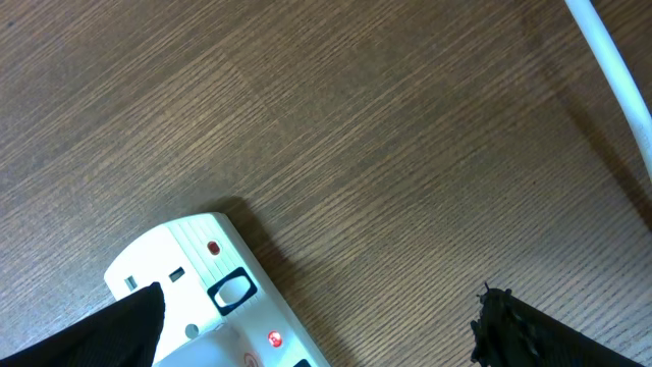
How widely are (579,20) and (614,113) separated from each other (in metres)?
0.052

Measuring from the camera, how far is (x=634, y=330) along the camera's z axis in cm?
15.8

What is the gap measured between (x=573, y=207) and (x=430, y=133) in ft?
0.266

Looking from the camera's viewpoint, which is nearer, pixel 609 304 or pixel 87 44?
pixel 609 304

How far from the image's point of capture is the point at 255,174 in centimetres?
19.1

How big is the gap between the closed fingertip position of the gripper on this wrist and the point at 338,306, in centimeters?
8.8

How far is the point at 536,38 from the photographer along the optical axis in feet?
0.593

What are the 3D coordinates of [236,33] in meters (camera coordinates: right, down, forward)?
(-0.053, -0.092, 0.203)

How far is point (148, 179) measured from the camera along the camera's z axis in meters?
0.200

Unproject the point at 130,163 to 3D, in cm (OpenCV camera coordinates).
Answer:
(-11.8, -1.2, 20.2)

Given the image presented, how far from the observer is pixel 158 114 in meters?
0.204

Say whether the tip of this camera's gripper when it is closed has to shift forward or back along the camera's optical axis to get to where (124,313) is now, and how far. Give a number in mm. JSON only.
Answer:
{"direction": "back", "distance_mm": 18}

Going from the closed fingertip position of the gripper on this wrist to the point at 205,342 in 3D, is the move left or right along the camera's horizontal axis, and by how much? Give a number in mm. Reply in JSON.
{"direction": "left", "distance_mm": 47}

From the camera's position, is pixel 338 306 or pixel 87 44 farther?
pixel 87 44

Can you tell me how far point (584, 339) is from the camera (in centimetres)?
6.4

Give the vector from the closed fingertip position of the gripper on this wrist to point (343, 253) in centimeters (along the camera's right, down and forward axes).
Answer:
(1.2, 0.4, 8.5)

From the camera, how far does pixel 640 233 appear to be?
0.162 meters

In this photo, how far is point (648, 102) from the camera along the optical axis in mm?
168

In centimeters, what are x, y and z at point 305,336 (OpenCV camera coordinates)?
(-0.9, 7.8, 16.7)

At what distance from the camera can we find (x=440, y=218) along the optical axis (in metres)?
0.176

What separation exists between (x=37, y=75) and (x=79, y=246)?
0.119 meters

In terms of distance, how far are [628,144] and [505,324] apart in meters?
0.151

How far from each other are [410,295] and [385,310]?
0.050 ft

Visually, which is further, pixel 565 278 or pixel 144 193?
pixel 144 193

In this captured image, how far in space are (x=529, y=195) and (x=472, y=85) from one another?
0.067m
